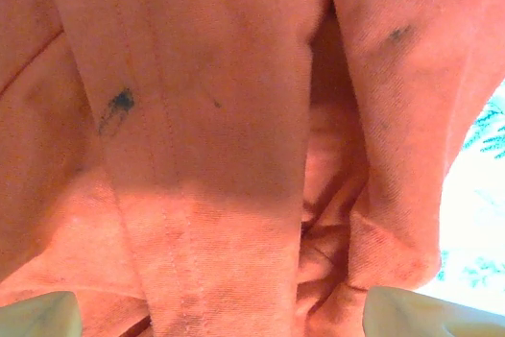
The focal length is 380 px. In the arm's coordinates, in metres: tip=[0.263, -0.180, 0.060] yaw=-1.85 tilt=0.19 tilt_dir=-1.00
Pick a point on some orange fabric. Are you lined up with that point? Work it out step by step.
Orange fabric: pixel (155, 129)
Going straight down, the gripper lands at: (211, 256)
Gap right in the picture ≈ -0.015 m
Gap up in the picture ≈ 0.039 m
Picture right, in the arm's axes = (cos(yaw), sin(yaw)) = (cos(-1.85), sin(-1.85)) = (-0.276, -0.961)
Picture up, in the arm's axes = (-sin(yaw), cos(yaw)) = (0.961, -0.276)
Move = gap right * picture right + gap up * picture up = -0.015 * (-0.276, -0.961) + 0.039 * (0.961, -0.276) = (0.042, 0.004) m
Target = tip + move = (0.263, -0.180) + (0.042, 0.004) = (0.305, -0.176) m
Length of the move = sqrt(0.042^2 + 0.004^2) = 0.042 m
Lined up (within 0.02 m)? 0.042 >= 0.02, so no
